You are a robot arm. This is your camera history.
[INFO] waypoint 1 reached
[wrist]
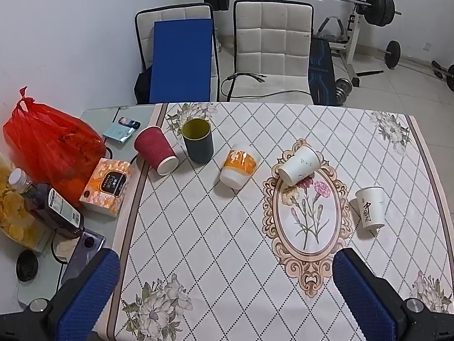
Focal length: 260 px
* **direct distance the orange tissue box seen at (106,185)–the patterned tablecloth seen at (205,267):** 30 cm
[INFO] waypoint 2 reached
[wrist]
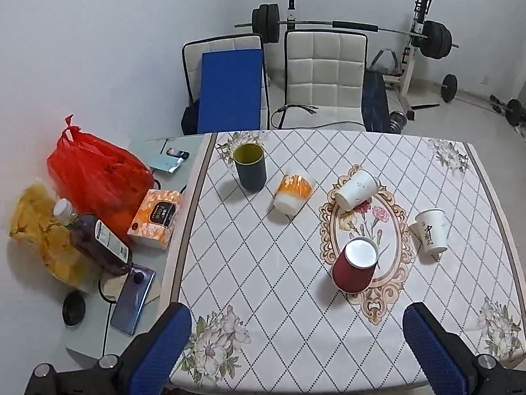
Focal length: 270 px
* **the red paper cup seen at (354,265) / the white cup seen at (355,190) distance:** 21 cm
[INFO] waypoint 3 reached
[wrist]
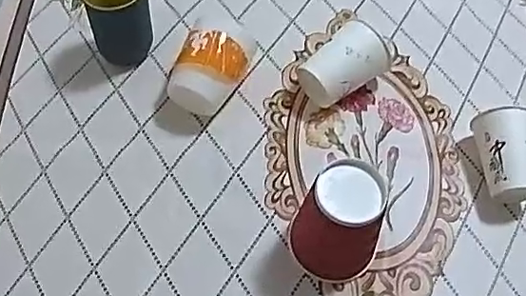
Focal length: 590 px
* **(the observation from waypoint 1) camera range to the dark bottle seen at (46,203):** 45 cm
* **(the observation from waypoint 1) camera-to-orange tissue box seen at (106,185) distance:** 58 cm
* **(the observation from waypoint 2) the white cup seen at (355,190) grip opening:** 6 cm
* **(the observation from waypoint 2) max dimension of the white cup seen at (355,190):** 10 cm
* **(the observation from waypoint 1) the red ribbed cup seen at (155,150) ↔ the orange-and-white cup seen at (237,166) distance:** 20 cm
